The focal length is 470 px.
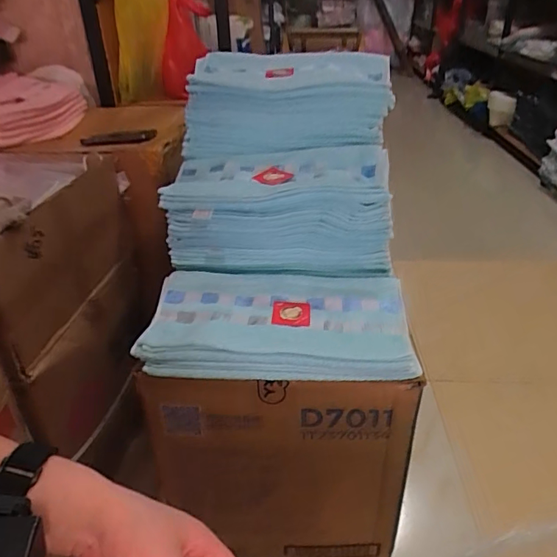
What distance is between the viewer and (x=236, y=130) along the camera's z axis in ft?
2.617

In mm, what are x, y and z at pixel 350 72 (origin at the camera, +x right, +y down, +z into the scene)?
(124, -355, 820)

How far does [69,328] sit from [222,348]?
0.334 m

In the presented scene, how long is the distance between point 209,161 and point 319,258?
0.261m

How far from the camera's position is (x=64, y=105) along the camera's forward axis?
3.644 feet

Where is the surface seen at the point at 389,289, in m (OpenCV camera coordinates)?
(0.153, 0.016, 0.655)

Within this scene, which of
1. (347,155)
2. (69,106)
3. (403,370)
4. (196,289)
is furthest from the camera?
(69,106)

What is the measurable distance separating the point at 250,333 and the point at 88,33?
124.9cm

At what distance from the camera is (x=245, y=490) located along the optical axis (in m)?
0.714

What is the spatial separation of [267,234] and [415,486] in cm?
64.4

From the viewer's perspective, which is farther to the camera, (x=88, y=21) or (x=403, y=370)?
(x=88, y=21)

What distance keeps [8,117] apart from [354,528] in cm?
104.0

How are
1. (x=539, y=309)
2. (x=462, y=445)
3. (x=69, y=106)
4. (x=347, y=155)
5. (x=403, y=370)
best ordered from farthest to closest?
1. (x=539, y=309)
2. (x=69, y=106)
3. (x=462, y=445)
4. (x=347, y=155)
5. (x=403, y=370)

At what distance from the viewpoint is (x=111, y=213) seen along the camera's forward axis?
0.838 metres

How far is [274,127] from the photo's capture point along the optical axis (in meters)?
0.810

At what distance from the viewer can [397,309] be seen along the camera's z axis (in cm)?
63.1

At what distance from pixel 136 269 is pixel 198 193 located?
370 millimetres

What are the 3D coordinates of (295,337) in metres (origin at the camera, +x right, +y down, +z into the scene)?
(0.021, 0.074, 0.596)

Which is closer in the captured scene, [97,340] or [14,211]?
[14,211]

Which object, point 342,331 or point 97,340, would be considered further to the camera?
point 97,340

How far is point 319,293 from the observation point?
66.4 cm

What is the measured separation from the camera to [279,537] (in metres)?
0.749

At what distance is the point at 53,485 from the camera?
1.054 ft
